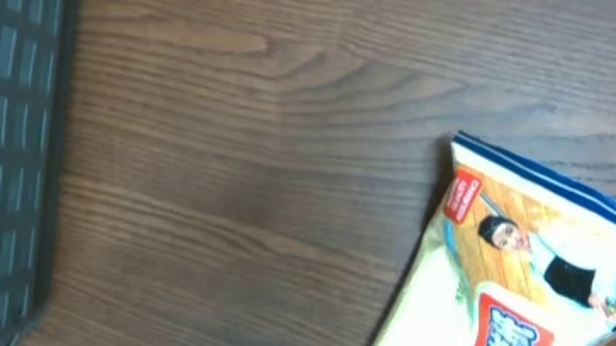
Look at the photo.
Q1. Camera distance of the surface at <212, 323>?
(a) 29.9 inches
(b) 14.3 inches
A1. (b) 14.3 inches

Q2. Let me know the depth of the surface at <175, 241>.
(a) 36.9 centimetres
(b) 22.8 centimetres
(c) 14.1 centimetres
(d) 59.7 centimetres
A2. (a) 36.9 centimetres

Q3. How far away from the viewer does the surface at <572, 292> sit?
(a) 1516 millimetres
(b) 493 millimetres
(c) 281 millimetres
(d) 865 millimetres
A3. (c) 281 millimetres

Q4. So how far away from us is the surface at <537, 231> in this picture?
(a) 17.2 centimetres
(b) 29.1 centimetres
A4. (b) 29.1 centimetres

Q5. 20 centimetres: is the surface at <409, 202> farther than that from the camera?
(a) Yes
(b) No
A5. (a) Yes

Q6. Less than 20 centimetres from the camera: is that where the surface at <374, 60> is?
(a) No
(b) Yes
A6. (a) No

